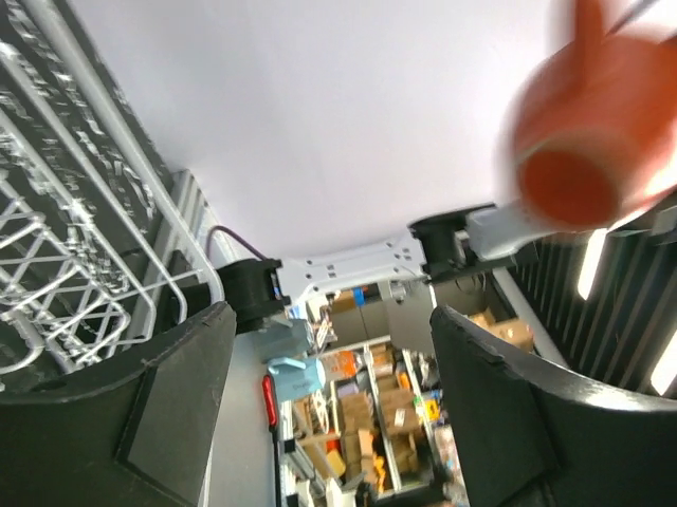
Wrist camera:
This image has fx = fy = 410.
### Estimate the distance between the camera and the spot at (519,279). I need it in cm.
442.2 cm

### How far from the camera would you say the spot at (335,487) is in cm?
103.2 cm

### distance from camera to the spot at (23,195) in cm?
34.1 cm

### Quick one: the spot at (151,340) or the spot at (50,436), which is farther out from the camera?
the spot at (151,340)

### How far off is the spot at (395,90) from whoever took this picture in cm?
69.7 cm

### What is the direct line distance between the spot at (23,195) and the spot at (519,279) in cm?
464.5 cm

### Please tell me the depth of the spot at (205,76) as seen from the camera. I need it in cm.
64.4 cm

